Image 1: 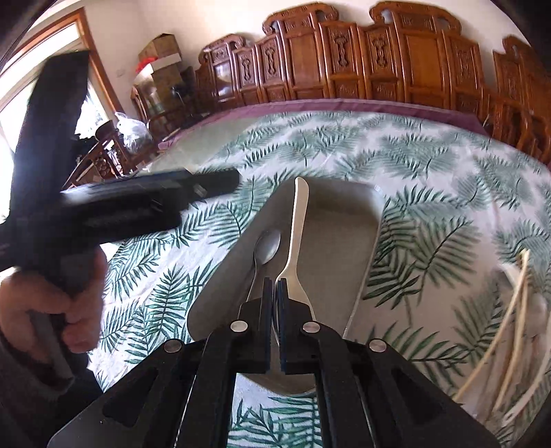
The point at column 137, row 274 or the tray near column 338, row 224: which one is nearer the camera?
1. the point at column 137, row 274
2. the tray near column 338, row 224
2
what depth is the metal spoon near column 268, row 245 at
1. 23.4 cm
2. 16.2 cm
1
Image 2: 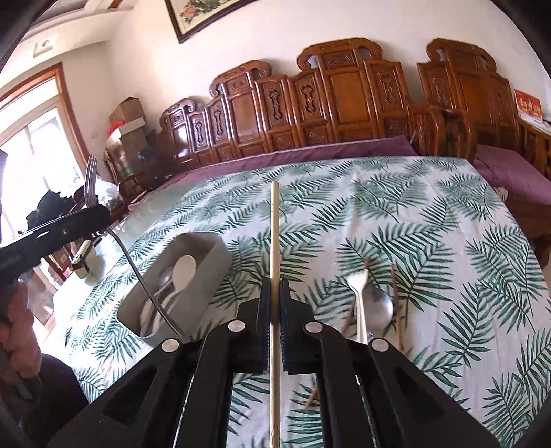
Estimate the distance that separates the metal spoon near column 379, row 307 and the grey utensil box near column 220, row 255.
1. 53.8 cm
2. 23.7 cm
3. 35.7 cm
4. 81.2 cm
2
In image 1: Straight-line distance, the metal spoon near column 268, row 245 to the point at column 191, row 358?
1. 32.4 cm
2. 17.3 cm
2
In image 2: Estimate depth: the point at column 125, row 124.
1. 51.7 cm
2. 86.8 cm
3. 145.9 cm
3
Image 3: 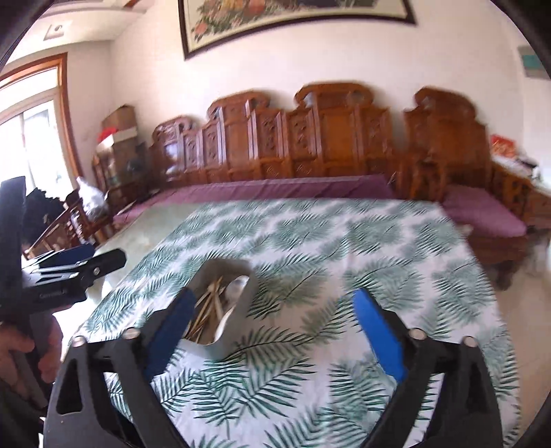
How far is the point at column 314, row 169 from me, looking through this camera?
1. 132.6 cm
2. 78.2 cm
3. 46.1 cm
1
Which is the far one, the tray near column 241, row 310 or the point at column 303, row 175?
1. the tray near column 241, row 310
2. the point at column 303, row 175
2
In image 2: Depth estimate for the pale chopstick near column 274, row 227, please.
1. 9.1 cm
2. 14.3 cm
2
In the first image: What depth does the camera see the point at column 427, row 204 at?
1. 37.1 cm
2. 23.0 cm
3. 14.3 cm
2
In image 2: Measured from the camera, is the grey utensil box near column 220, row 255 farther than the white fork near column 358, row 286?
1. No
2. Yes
2
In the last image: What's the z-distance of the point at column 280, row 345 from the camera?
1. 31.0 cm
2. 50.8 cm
1
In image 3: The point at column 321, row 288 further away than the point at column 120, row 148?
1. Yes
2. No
2
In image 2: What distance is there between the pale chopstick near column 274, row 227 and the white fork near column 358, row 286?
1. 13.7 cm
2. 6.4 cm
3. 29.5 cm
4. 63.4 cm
1
